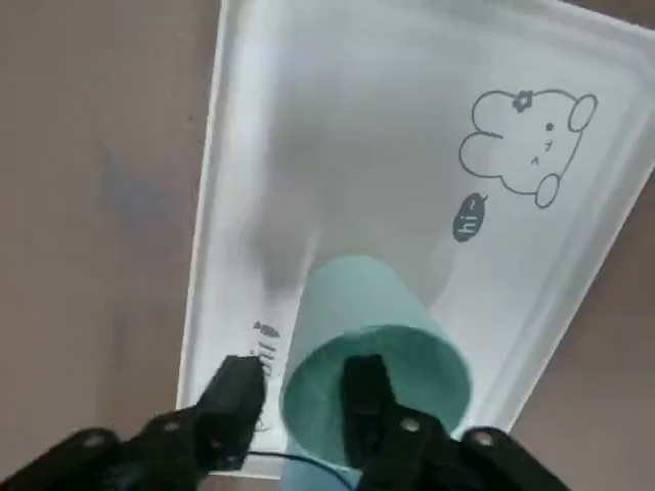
the depth at the spot at [86, 351]? Measure in millimetres. Approximately 232 mm.
Kindly provide the distance between the spot at [557, 333] and the spot at [373, 223]. Measure in millimetres. Approximately 144 mm.
Nearer to camera: the spot at [604, 465], or the spot at [557, 333]? The spot at [557, 333].
From the spot at [86, 351], how far is the spot at [568, 43]? Measure in millimetres. Approximately 304 mm.
the depth at the spot at [373, 223]? Measure in millimetres. Approximately 213 mm.
Distance, the spot at [604, 465] to the spot at [142, 67]? Measure in millimetres. Approximately 417 mm.
The spot at [358, 115] — depth? Measure in millimetres. Approximately 190 mm.
What distance is the spot at [568, 43] from the camera at? Measure in millimetres. Approximately 184 mm.
